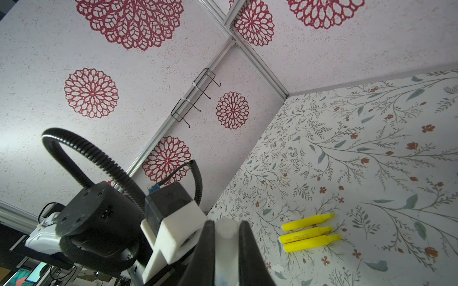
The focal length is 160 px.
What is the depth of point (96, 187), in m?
0.178
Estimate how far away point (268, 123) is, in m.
0.860
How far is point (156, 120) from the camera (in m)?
0.685
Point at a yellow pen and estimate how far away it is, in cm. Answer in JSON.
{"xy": [322, 240], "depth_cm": 31.5}
